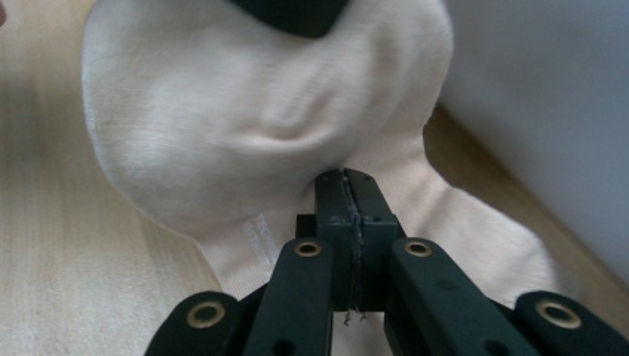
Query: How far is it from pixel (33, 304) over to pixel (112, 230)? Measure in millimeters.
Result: 33 millimeters
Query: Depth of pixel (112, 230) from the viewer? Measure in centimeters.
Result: 12.3 centimeters
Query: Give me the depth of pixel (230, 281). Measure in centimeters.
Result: 10.3 centimeters
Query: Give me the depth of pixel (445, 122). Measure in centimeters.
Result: 13.5 centimeters
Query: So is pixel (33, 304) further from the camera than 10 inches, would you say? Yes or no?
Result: no
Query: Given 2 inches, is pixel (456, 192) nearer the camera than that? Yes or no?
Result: no
